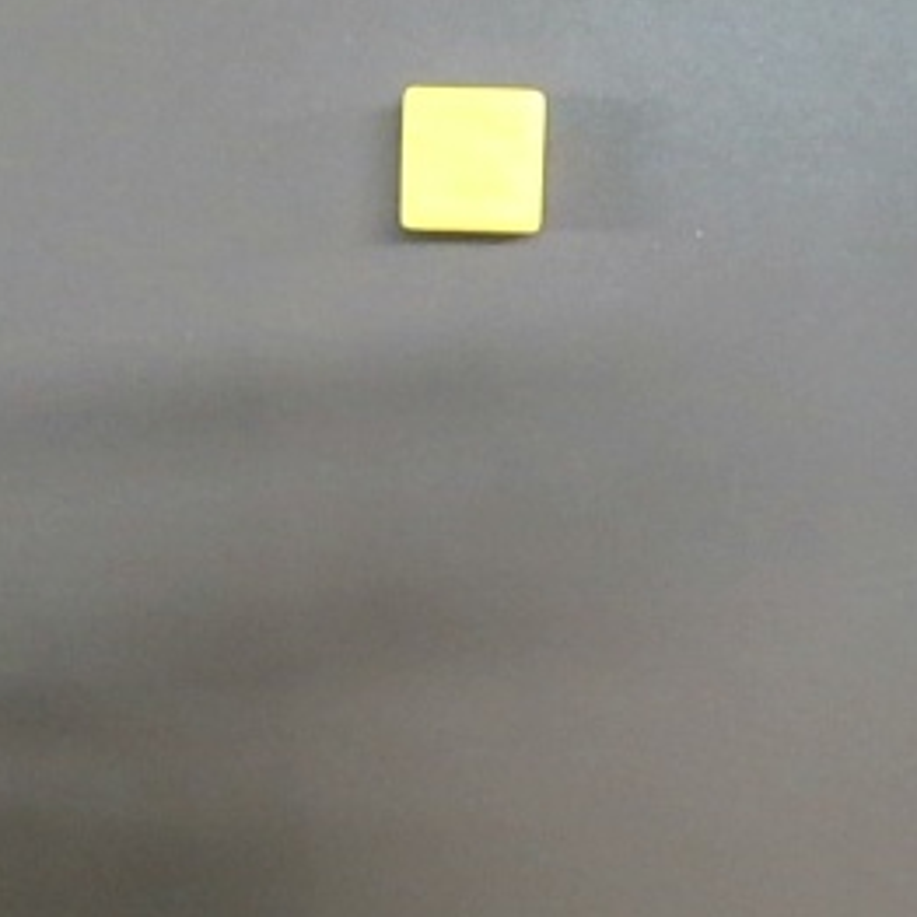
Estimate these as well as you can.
From this photo, how wide is the yellow block at (470, 169) (centimeters)? Round it. Answer: roughly 5 centimetres
